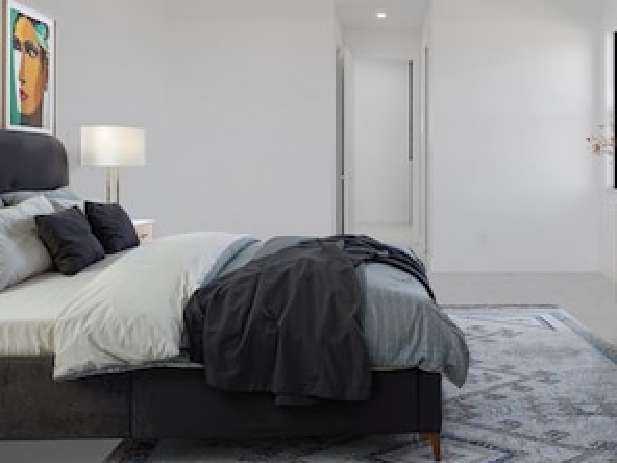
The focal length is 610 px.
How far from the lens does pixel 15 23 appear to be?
3609 mm

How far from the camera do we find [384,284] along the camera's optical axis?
230 cm

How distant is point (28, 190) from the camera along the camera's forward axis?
11.8 feet

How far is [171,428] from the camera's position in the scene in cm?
230

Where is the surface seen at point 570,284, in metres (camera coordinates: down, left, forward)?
(0.44, -2.22, 5.01)

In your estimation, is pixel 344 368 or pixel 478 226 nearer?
pixel 344 368

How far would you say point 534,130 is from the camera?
5485 mm

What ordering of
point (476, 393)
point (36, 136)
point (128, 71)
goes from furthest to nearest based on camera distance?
point (128, 71) → point (36, 136) → point (476, 393)

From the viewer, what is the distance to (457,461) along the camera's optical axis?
2.20 m

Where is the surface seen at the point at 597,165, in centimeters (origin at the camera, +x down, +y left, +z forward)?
(-61, -272, 543)

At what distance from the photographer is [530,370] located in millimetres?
3032

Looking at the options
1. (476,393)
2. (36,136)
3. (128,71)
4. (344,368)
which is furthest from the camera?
(128,71)

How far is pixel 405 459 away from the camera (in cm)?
223

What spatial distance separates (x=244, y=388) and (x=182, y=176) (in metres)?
4.11

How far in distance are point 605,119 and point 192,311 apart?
4579mm

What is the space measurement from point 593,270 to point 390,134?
4696 mm

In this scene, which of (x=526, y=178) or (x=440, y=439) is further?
(x=526, y=178)

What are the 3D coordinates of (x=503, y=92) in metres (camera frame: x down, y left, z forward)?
(-1.31, -1.85, 5.48)

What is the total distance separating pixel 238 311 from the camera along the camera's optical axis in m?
2.20

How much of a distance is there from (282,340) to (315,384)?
182 mm

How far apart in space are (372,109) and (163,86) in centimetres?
447

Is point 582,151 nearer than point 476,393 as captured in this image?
No

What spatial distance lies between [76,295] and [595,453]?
6.57 feet
